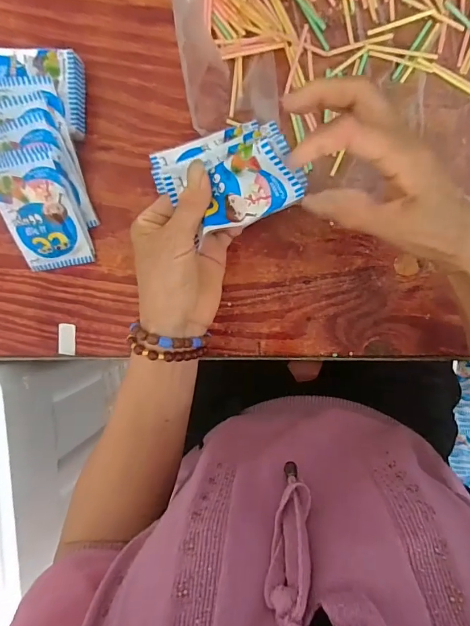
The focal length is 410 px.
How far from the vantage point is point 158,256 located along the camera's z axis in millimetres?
305

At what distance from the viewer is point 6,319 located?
45.3 centimetres

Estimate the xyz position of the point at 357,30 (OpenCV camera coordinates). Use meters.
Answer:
(0.117, -0.262, 0.375)

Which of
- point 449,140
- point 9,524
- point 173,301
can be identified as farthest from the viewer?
point 9,524

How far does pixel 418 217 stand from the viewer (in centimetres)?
24.4

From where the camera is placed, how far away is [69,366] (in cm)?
55.6

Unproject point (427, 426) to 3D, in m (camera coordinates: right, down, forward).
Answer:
(0.255, 0.150, 0.503)

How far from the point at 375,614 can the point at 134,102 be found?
1.449 feet

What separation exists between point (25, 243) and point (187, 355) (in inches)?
8.63

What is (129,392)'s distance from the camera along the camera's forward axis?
1.050 feet

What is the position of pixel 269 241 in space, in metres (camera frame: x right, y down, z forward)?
(0.038, -0.070, 0.406)

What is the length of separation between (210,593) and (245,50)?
421mm

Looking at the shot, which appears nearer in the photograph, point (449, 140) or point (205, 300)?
point (205, 300)

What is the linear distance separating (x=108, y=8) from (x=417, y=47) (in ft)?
0.962

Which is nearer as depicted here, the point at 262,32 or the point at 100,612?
the point at 100,612

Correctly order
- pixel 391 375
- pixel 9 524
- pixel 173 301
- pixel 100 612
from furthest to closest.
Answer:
1. pixel 391 375
2. pixel 9 524
3. pixel 173 301
4. pixel 100 612

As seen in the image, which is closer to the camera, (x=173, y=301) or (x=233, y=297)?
(x=173, y=301)

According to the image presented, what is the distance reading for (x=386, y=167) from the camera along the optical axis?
235 millimetres

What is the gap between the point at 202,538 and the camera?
0.733ft

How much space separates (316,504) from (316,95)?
0.256 meters

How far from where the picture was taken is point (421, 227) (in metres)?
0.246

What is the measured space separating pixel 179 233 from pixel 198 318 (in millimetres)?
65

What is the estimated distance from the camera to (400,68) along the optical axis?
370mm
